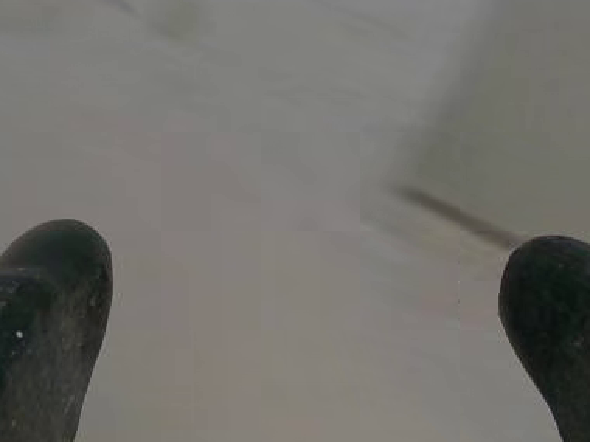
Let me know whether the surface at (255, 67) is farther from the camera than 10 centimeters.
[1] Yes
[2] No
[1]
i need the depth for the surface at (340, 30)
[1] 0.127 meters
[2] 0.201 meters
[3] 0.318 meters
[3]
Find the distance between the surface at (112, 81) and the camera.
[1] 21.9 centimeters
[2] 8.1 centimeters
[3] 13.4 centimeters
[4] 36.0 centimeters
[4]
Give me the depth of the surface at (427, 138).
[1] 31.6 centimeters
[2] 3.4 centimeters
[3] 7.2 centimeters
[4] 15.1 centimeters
[1]
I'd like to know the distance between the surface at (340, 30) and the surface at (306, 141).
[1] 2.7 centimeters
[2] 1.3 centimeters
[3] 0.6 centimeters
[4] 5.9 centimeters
[4]
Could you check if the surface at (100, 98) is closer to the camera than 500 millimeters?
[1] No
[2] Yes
[2]
